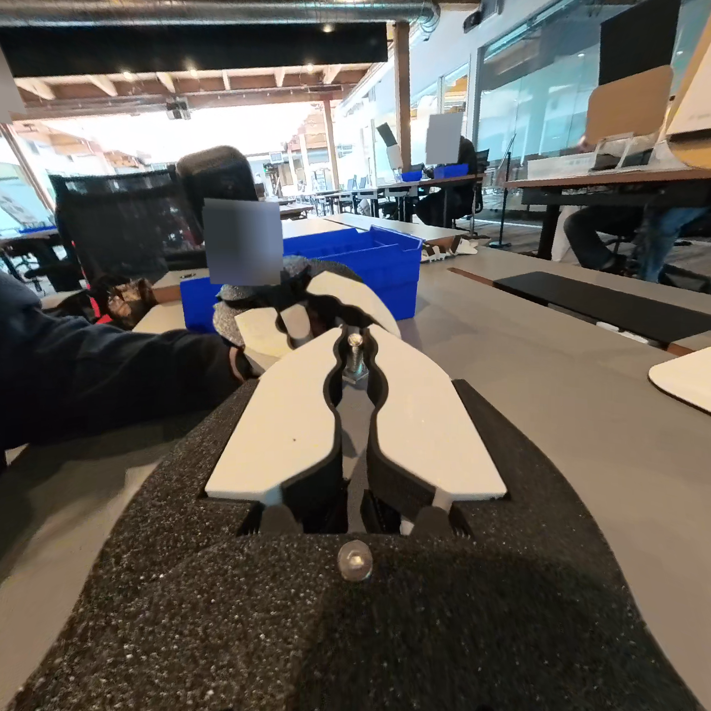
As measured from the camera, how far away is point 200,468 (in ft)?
0.22

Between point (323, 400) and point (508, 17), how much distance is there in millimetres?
6321

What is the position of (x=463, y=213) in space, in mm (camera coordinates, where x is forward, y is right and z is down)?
(3440, 1249, -1642)

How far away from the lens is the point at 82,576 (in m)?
0.16

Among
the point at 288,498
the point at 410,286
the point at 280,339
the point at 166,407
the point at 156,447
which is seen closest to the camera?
the point at 288,498

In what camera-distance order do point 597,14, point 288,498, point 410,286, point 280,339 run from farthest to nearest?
point 597,14 > point 410,286 > point 280,339 > point 288,498

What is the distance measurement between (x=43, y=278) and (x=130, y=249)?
3430mm

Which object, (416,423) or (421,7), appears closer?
(416,423)

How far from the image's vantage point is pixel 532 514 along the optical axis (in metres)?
0.06

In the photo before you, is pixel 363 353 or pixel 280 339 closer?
pixel 363 353

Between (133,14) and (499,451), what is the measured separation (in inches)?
209.67

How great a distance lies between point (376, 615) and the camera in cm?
4.3

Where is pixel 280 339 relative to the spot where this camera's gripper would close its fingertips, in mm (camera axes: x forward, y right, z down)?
(29, -43, 1)

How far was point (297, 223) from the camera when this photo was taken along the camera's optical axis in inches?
62.35

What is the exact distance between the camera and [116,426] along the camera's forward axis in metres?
0.28

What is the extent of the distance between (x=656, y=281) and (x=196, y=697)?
2441 millimetres

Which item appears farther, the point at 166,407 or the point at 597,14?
the point at 597,14

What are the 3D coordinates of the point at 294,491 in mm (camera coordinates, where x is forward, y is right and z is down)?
(65, -13, 29)

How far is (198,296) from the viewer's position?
324 mm

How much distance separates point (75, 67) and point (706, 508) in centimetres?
597.8

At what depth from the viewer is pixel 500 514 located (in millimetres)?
58

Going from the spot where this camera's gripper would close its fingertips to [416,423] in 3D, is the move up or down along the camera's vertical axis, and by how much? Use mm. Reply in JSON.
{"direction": "down", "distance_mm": 28}

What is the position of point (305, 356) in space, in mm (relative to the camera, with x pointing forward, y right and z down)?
(104, -17, 0)

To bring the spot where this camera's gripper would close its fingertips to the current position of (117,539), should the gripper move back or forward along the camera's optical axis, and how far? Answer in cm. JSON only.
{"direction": "back", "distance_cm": 8.8}

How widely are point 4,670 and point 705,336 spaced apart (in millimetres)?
553

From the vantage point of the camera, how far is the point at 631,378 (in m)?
0.25

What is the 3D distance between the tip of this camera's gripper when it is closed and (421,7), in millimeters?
5842
